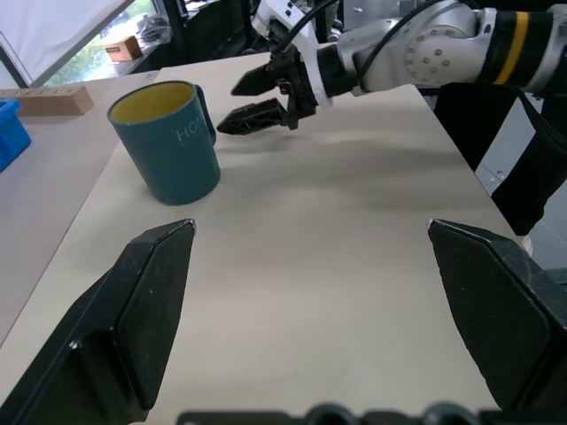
Operator: Give the pixel coordinates of a mug.
Robot: x=167, y=141
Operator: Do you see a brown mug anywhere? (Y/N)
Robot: N.
